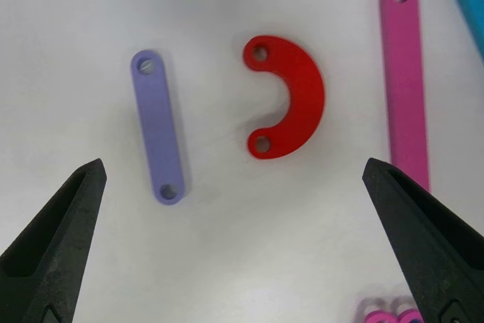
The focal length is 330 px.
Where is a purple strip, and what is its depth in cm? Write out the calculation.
Position in the image: (157, 126)
Edge pixels: (144, 50), (171, 205)
Apparent size = sqrt((171 - 144)^2 + (205 - 50)^2) = 157 px
Real size: about 8.9 cm
Depth = focal length * real size / apparent size = 330 * 8.9 / 157 = 18.7 cm
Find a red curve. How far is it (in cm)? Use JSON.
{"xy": [293, 98], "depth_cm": 18.8}
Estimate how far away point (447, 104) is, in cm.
19.2
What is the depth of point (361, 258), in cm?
20.2
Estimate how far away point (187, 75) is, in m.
0.194
